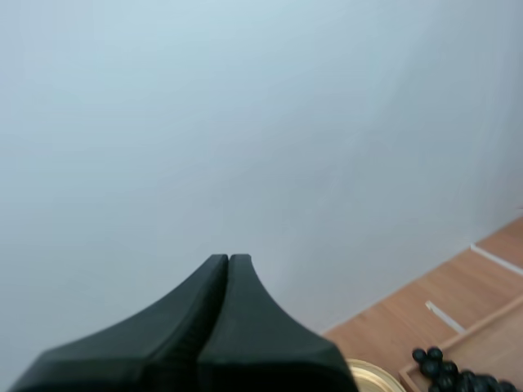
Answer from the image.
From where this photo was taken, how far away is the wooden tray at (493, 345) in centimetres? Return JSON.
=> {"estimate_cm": 46.4}
